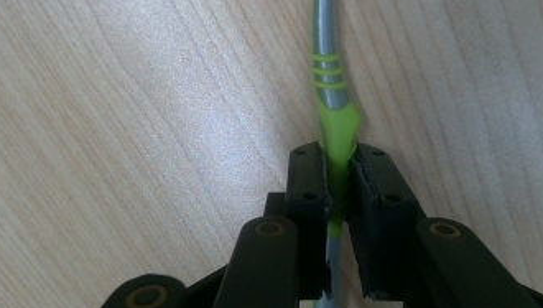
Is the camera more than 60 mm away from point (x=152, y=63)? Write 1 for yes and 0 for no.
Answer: 1
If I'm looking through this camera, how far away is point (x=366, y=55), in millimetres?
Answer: 99 mm
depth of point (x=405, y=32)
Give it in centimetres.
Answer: 9.6 cm
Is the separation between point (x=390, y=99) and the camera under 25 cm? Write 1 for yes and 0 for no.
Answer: 1
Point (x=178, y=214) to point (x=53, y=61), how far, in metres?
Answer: 0.058 m
